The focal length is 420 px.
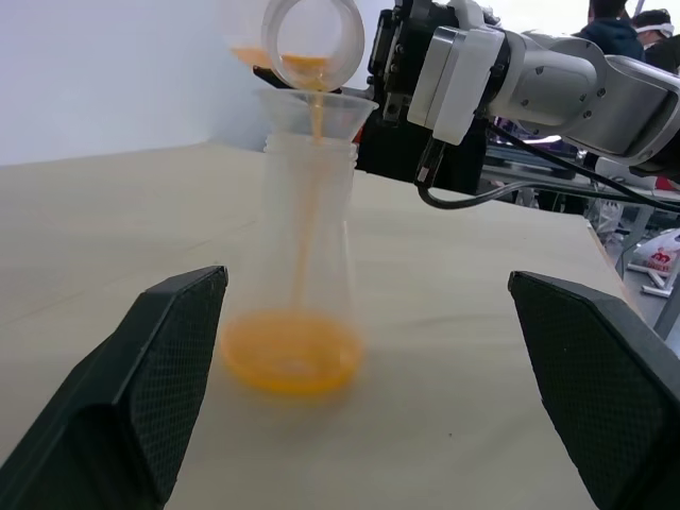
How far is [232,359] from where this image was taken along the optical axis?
24.3 centimetres

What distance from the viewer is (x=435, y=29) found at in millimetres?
200

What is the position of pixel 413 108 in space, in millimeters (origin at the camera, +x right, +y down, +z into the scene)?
(37, -73, 206)

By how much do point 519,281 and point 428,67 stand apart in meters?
0.133

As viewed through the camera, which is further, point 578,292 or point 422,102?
point 422,102

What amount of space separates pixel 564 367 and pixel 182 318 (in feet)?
0.231

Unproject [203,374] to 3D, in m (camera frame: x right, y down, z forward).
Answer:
(-0.027, 0.024, 0.084)

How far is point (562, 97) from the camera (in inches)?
9.30

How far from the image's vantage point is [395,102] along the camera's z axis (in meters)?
0.218

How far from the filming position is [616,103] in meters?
0.244

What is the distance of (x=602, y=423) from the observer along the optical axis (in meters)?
0.067

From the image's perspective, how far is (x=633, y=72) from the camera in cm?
23.8

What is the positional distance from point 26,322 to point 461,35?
1.008ft

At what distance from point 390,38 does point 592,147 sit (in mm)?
147

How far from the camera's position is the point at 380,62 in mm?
221

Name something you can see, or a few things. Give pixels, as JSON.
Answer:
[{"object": "clear funnel", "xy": [320, 107]}, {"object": "frosted bottle", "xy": [308, 244]}]

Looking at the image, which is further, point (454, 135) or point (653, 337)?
point (454, 135)
